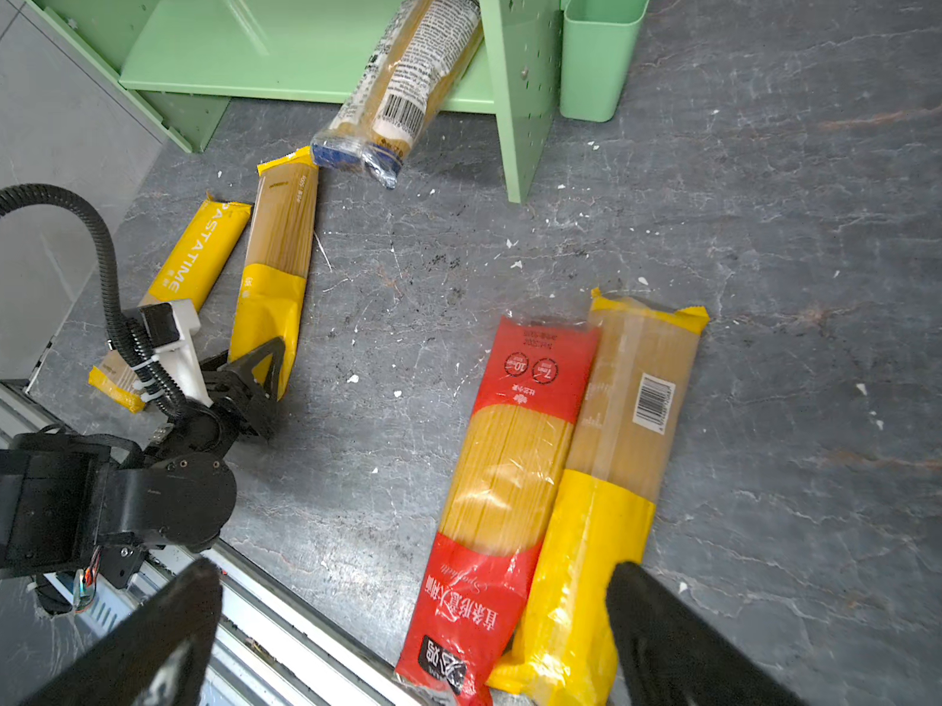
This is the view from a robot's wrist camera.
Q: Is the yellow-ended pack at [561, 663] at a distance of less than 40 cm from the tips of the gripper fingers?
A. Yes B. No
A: A. Yes
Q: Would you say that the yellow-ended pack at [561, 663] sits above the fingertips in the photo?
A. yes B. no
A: B. no
